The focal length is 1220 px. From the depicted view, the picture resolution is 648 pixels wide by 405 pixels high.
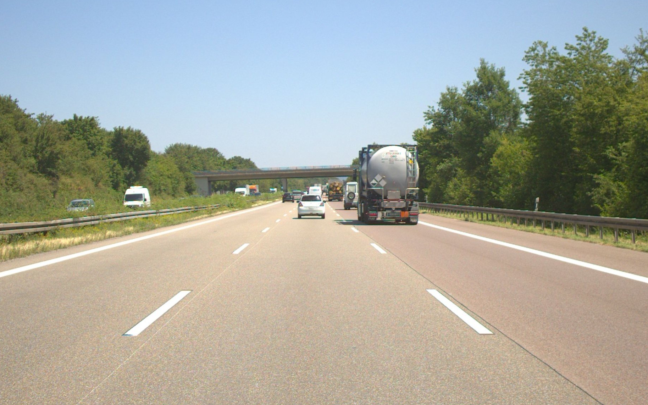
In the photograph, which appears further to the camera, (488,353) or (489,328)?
(489,328)

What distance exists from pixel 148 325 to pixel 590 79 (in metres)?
44.9

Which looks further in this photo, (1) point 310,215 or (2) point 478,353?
(1) point 310,215

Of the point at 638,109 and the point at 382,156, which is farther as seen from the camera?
the point at 382,156

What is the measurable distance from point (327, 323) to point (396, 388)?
185 inches

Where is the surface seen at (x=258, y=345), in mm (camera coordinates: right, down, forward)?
(-653, 1417, 12157)

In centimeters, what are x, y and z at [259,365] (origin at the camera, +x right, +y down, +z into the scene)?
(-56, 142, 1061)

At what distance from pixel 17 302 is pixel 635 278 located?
10527mm

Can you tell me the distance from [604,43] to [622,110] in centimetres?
840

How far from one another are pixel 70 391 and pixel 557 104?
55388 millimetres

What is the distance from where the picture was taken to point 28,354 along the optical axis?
11.4 m

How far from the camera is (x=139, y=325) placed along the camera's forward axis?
1393cm

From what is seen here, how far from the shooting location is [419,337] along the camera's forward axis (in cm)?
1272

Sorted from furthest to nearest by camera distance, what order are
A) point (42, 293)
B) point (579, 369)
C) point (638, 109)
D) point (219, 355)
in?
point (638, 109) > point (42, 293) > point (219, 355) > point (579, 369)

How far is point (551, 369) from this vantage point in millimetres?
10456

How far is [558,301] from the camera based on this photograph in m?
17.0

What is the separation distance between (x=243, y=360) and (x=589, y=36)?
53559 mm

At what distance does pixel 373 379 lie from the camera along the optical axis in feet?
32.5

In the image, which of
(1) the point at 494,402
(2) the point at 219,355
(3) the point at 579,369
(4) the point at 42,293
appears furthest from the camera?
(4) the point at 42,293

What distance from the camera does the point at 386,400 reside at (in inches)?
349

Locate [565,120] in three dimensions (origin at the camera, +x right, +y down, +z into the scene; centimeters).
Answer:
(1239, -420, 6235)

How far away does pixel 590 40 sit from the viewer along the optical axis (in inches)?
2426

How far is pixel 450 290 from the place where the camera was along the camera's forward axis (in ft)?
61.7
